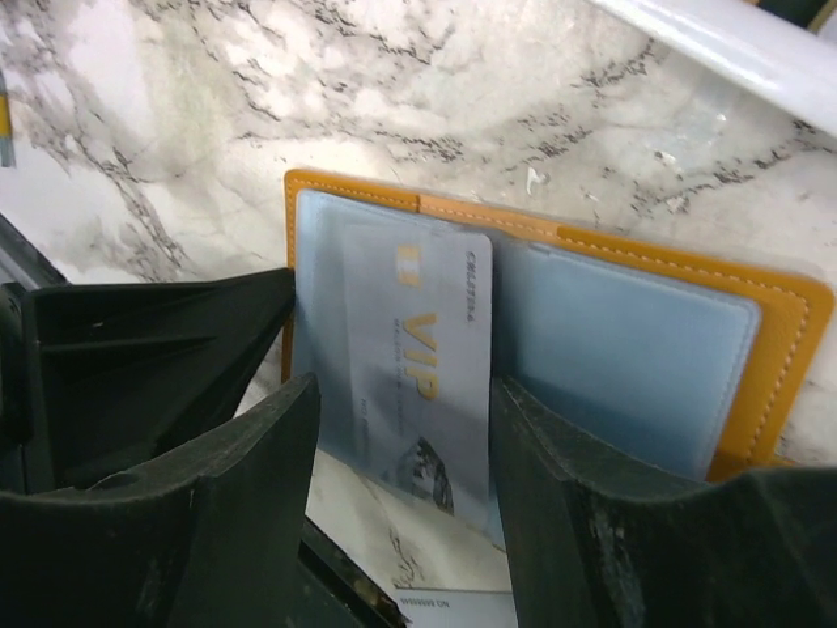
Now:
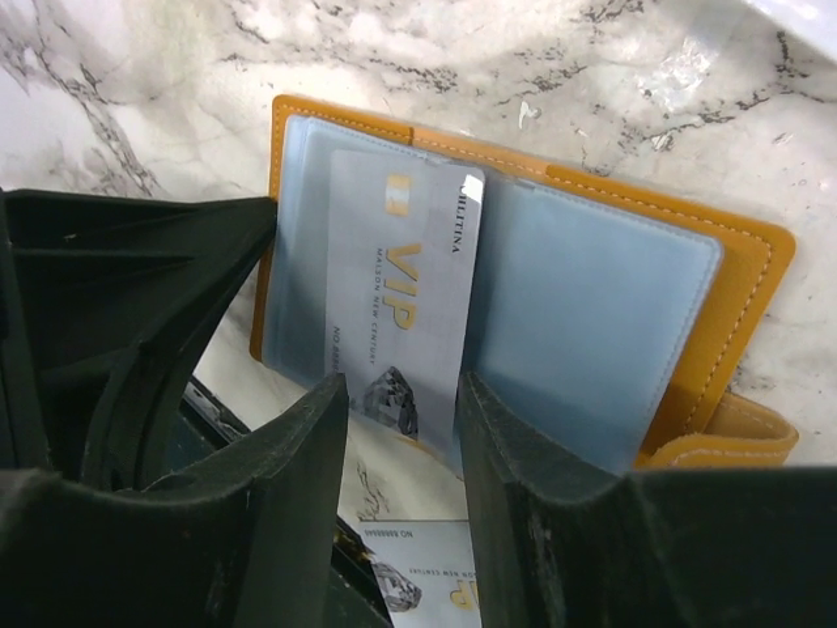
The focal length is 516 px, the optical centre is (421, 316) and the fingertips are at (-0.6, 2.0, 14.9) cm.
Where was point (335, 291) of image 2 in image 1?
[358, 363]
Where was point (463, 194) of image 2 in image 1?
[472, 262]
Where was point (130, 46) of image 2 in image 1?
[155, 129]
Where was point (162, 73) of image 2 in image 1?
[185, 152]
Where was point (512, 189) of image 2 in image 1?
[525, 253]
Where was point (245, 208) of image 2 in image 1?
[262, 282]
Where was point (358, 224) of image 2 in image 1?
[373, 295]
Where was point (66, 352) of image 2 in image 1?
[85, 449]
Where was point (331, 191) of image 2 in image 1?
[344, 264]
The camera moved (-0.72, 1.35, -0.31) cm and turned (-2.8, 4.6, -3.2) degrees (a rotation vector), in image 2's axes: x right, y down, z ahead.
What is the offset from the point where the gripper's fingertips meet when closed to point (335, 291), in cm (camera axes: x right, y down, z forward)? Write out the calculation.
In image 1: (358, 363)
Lens distortion: small
With the camera's turn undone = (358, 363) rotated by (2.8, -4.6, 3.2) degrees = (314, 333)
Disparity in y = 333 − 291 = 42 px
Pixels from centre = 333 − 316 = 17 px
Depth = (focal length × move down − pixels from centre × move ahead) ÷ disparity = (516 × 1.35 − 17 × (-0.31)) ÷ 42 = (696.6 − (-5.27)) ÷ 42 = 701.87 ÷ 42 = 16.7 cm
Right of the camera = (x − centre x) × depth ÷ focal length = (335 − 421) × 16.7 ÷ 516 = -2.8 cm
Down from the camera = (y − centre y) × depth ÷ focal length = (291 − 316) × 16.7 ÷ 516 = -0.8 cm
From the fingertips = (right, down, depth) − fingertips = (-2.8, -0.8, 16.7) − (-0.6, 2.0, 14.9) = (-2.2, -2.8, 1.8) cm
Would closing now pinch that exact spot? no
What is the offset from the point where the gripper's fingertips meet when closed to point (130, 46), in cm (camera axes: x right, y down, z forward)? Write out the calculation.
In image 1: (155, 129)
Lens distortion: small
With the camera's turn undone = (155, 129) rotated by (2.8, -4.6, 3.2) degrees = (107, 74)
Disparity in y = 74 − 46 = 28 px
Pixels from centre = 74 − 316 = -242 px
Depth = (focal length × move down − pixels from centre × move ahead) ÷ disparity = (516 × 1.35 − (-242) × (-0.31)) ÷ 28 = (696.6 − 75.02) ÷ 28 = 621.58 ÷ 28 = 22.2 cm
Right of the camera ≈ -12.8 cm
Down from the camera ≈ -11.8 cm
From the fingertips = (right, down, depth) − fingertips = (-12.8, -11.8, 22.2) − (-0.6, 2.0, 14.9) = (-12.2, -13.8, 7.3) cm
Would closing now pinch that exact spot? no
